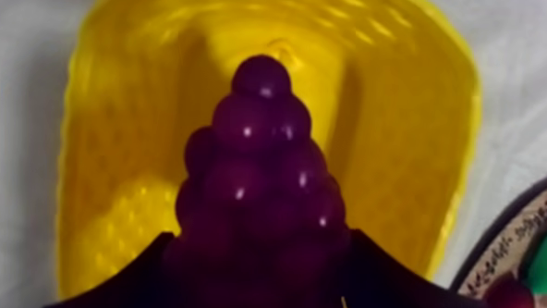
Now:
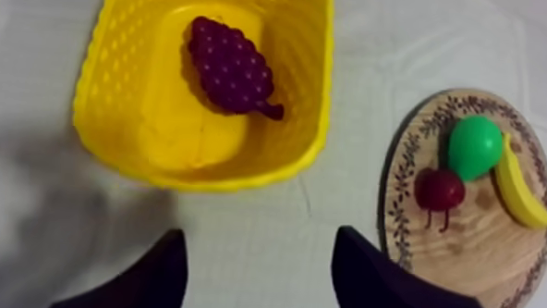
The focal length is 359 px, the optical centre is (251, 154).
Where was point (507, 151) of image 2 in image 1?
out of view
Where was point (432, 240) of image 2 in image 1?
out of view
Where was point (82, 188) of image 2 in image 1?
hidden
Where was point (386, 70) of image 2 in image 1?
[504, 144]
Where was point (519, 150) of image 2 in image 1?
out of view
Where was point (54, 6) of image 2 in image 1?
[25, 15]
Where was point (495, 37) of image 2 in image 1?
out of view
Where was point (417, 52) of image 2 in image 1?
[546, 115]
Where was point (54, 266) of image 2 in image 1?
out of view
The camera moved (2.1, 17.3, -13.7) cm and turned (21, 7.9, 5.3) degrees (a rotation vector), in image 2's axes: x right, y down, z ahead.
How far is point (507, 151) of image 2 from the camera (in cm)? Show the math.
Match in image 1: out of view, so can't triangulate
Depth by eye ≈ 38.4 cm
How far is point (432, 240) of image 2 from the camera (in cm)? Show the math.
Match in image 1: out of view, so can't triangulate
Depth by eye ≈ 36.8 cm
